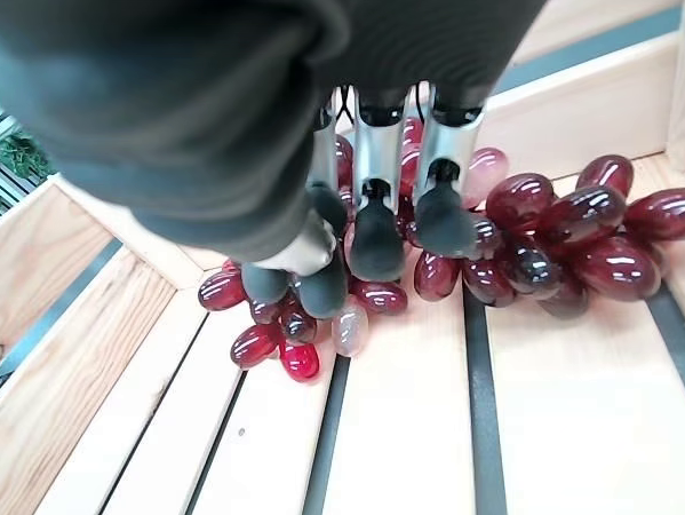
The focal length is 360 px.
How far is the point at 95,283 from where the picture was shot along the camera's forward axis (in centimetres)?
30.6

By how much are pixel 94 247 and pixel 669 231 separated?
391mm

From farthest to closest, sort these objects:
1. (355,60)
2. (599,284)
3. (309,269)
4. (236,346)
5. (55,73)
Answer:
(236,346), (599,284), (309,269), (355,60), (55,73)

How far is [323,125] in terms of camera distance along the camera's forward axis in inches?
4.81

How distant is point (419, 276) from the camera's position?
0.639 ft

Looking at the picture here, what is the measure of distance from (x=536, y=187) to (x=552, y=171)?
102mm

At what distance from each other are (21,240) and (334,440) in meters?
0.278

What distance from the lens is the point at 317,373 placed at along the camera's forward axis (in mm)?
204

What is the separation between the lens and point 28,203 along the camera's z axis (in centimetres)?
27.6

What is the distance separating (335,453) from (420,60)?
0.169 m

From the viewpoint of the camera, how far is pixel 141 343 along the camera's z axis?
32.6 cm

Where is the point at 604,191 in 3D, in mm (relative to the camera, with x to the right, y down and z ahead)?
(101, -25, 147)

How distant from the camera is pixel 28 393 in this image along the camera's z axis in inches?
9.38

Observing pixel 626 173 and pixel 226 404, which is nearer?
pixel 626 173

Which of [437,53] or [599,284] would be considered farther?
[599,284]

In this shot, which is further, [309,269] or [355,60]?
[309,269]

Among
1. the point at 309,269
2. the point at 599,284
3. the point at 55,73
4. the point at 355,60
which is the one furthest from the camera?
the point at 599,284

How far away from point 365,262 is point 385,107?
48mm

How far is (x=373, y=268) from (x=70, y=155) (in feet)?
0.280

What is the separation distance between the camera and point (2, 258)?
9.97 inches

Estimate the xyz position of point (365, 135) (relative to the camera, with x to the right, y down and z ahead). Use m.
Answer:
(0.007, -0.040, 0.123)

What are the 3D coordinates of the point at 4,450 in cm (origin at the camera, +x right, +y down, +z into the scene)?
(-22.1, 12.5, 21.6)

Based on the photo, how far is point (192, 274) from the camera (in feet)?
1.169
